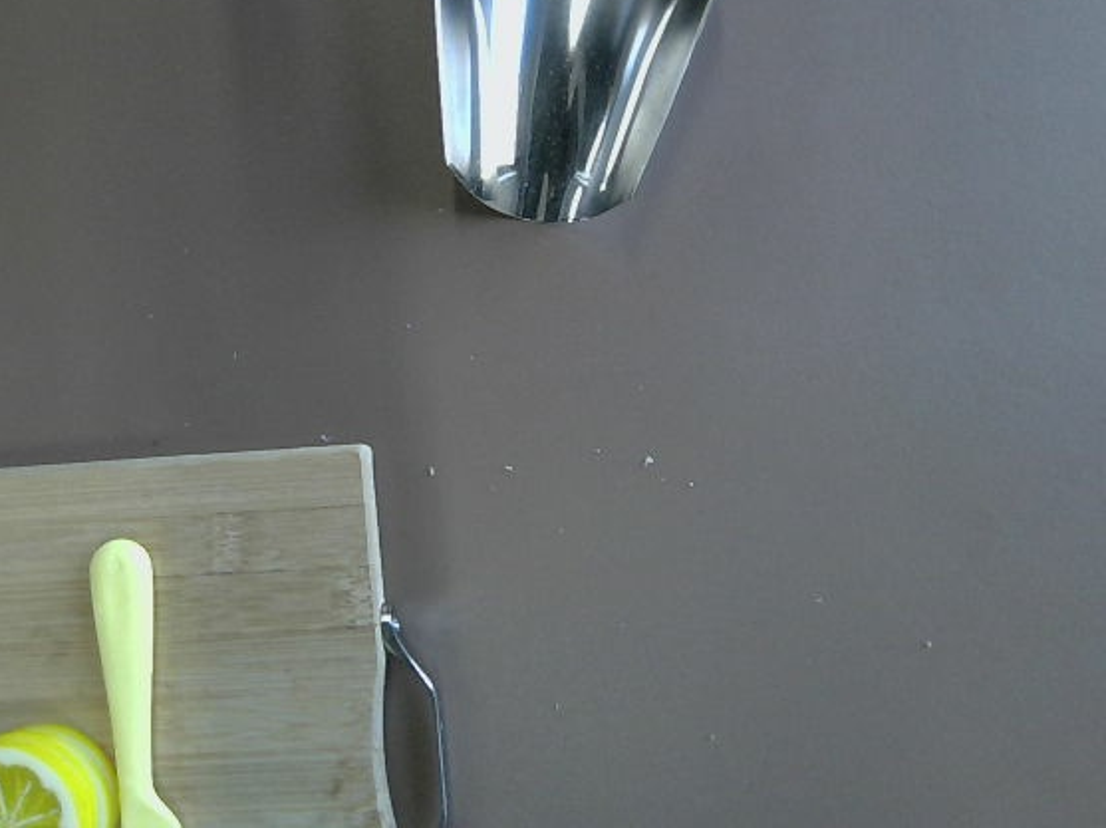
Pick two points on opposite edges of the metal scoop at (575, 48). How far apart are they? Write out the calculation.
Physical span: about 8.4 cm
Edges: (439, 48), (691, 48)
Span in pixels = 691 - 439 = 252 px
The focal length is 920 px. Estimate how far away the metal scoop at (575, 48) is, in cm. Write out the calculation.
Distance from the camera = focal length * physical span / span in pixels = 920 * 8.4 / 252 = 30.7 cm
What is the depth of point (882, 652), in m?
0.336
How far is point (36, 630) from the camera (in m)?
0.341
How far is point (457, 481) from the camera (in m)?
0.345
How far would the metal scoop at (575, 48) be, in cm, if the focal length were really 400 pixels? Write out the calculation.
Distance from the camera = focal length * physical span / span in pixels = 400 * 8.4 / 252 = 13.3 cm
